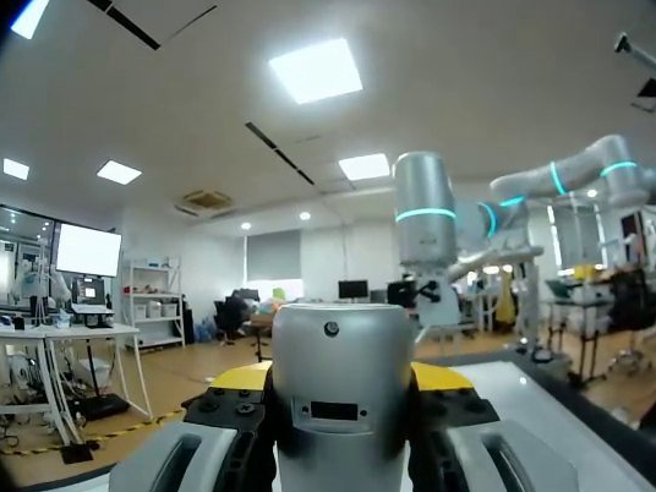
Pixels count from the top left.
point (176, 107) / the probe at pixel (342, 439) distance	268 cm
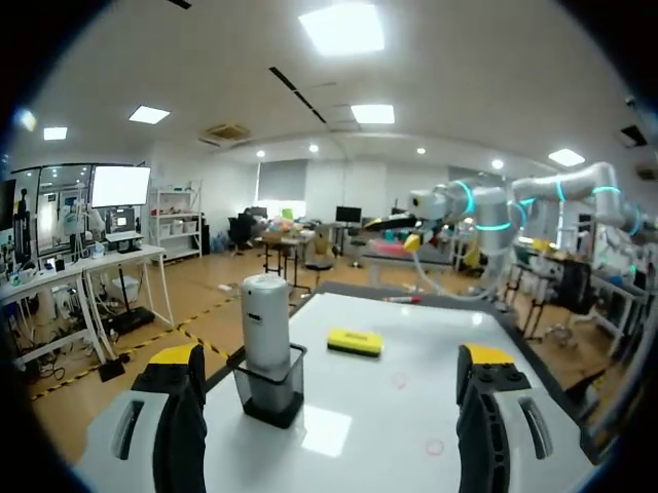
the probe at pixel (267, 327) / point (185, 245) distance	499 cm
